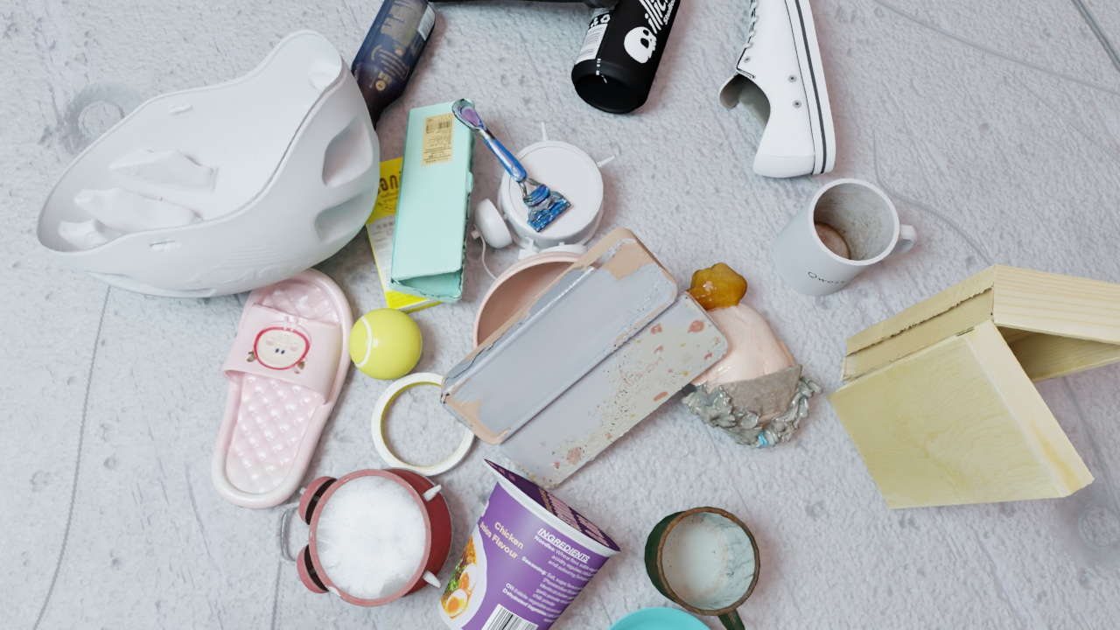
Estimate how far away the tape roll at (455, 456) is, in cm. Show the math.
Edge pixels: (395, 380), (446, 472)
Real size parallel to the image plane ≈ 9.6 cm
Size in the image = √((446 - 395)² + (472 - 380)²) = 105 px
Focal length ≈ 800 px
Depth = focal length × real size / size in the image = 800 × 9.6 / 105 = 73.1 cm
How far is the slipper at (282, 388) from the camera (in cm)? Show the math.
Edge pixels: (320, 272), (236, 505)
Real size parallel to the image plane ≈ 22.1 cm
Size in the image = √((320 - 236)² + (505 - 272)²) = 248 px
Depth = focal length × real size / size in the image = 800 × 22.1 / 248 = 71.3 cm
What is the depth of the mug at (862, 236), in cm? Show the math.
Edge pixels: (776, 269), (892, 203)
Real size parallel to the image plane ≈ 12.7 cm
Size in the image = √((892 - 776)² + (269 - 203)²) = 133 px
Depth = focal length × real size / size in the image = 800 × 12.7 / 133 = 76.4 cm
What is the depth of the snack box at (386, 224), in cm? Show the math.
Edge pixels: (381, 162), (418, 310)
Real size parallel to the image plane ≈ 14.7 cm
Size in the image = √((418 - 381)² + (310 - 162)²) = 153 px
Depth = focal length × real size / size in the image = 800 × 14.7 / 153 = 76.9 cm
